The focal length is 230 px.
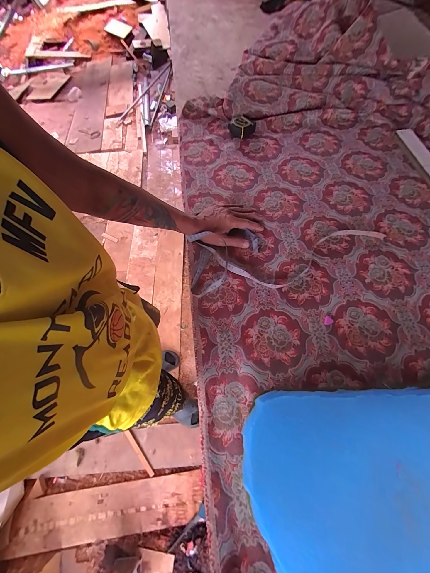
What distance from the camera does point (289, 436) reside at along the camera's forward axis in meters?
0.335

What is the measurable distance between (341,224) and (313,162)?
0.231 m

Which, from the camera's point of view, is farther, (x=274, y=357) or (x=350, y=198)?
(x=350, y=198)

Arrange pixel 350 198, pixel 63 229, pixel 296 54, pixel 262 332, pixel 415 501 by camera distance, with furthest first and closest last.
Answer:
1. pixel 296 54
2. pixel 350 198
3. pixel 262 332
4. pixel 415 501
5. pixel 63 229

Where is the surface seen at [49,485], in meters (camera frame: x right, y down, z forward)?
(-0.719, 0.864, 1.011)

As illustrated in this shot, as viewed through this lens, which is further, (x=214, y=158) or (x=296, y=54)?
(x=296, y=54)

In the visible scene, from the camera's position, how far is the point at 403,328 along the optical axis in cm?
46.7

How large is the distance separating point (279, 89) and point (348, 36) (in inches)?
9.53

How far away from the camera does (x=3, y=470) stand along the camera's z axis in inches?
7.14

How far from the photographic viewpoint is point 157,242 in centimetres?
152.0

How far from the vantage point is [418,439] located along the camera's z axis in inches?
12.90

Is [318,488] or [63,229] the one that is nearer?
[63,229]

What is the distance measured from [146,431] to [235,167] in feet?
3.840

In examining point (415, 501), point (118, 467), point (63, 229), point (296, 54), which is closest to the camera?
point (63, 229)

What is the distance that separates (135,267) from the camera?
1.496 metres

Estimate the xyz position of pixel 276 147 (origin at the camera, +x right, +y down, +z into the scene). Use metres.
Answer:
(0.187, -0.425, 0.711)

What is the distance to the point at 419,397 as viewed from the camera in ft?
1.164

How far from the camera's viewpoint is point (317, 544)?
0.948 ft

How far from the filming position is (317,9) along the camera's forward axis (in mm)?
802

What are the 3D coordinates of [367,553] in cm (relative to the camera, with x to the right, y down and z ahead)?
(18.6, 32.4, 28.3)

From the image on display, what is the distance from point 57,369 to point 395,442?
1.445 ft

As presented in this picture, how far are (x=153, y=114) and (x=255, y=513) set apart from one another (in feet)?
9.188

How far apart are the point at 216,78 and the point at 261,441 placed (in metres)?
1.177
